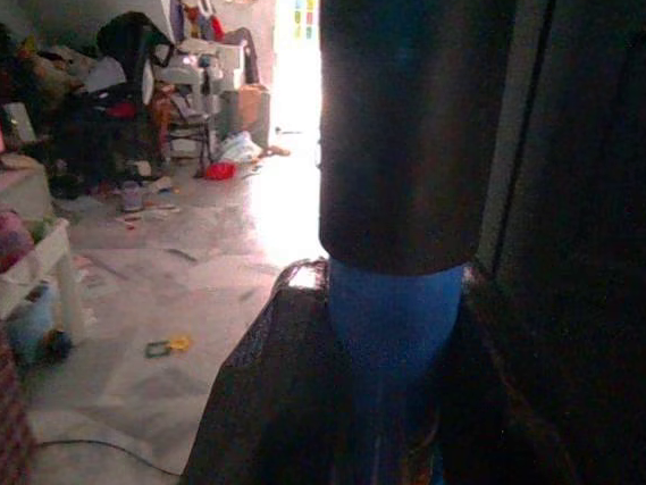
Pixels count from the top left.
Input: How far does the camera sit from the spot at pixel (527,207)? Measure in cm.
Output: Roughly 80.7cm.
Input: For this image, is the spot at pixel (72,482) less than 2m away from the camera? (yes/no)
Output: yes
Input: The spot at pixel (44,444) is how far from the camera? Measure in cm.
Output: 106.8cm or so.
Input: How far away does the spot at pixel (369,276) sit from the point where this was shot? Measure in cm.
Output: It's about 6.3cm away.
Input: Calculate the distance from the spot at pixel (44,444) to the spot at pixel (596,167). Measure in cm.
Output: roughly 126.3cm
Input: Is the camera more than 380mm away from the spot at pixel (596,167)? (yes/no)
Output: yes
